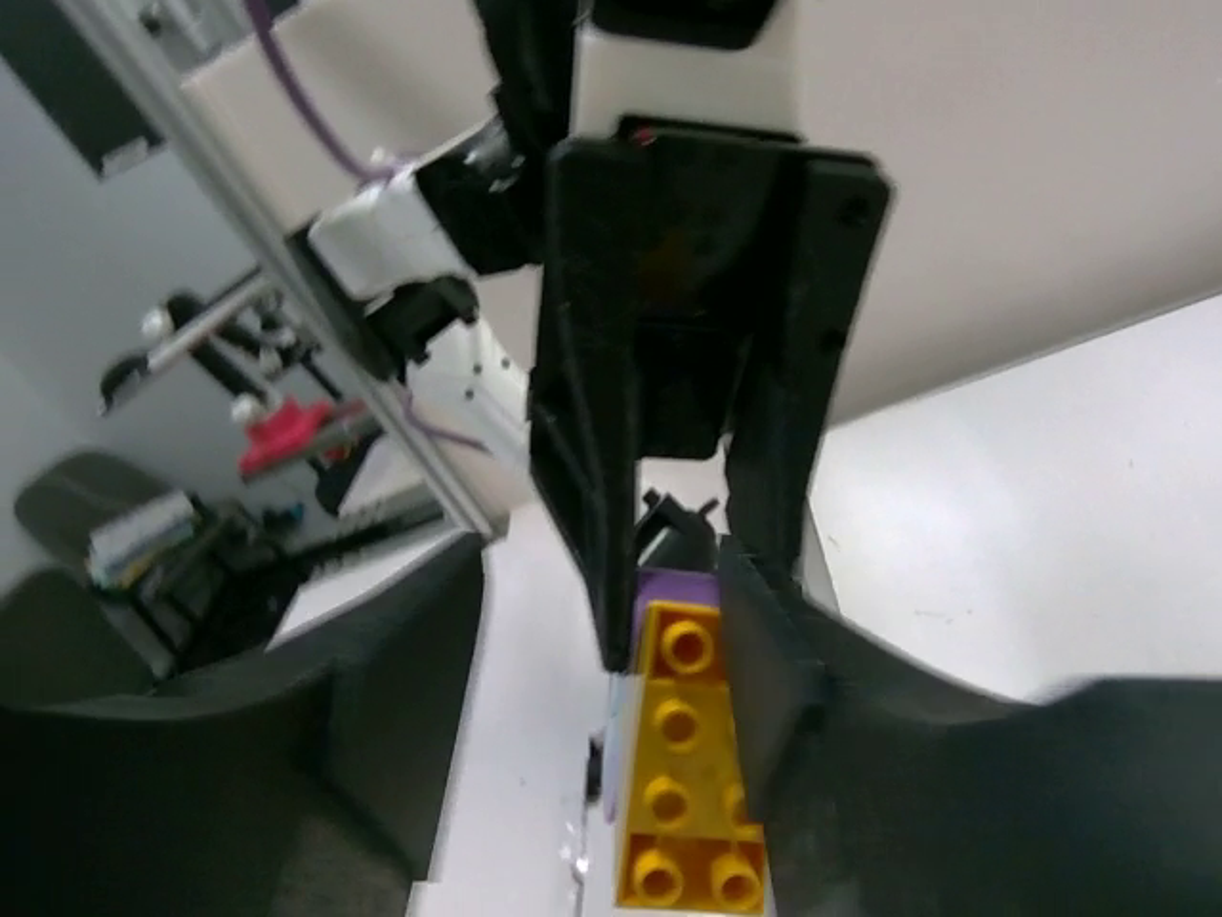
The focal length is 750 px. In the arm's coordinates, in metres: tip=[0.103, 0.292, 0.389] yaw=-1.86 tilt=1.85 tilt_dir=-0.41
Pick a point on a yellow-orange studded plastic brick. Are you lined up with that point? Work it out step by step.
Yellow-orange studded plastic brick: at (690, 845)
Going straight down, the gripper lands at: (638, 616)
Error right in the image: about -0.005 m (measured in the arm's xy plane; from this camera angle, the point appears right of the landing spot)
Error up in the image: about -0.029 m
Image right, in the arm's axes = (cos(yaw), sin(yaw)) = (cos(-1.86), sin(-1.86)) = (-0.285, -0.958)
Image up, in the arm's axes = (-sin(yaw), cos(yaw)) = (0.958, -0.285)
Move = error right * image right + error up * image up = -0.005 * (-0.285, -0.958) + (-0.029) * (0.958, -0.285) = (-0.026, 0.013) m
Target = tip + move = (0.103, 0.292) + (-0.026, 0.013) = (0.077, 0.305) m
Length of the move = sqrt((-0.026)^2 + 0.013^2) = 0.029 m
Lined up (within 0.02 m)? 0.029 >= 0.02, so no
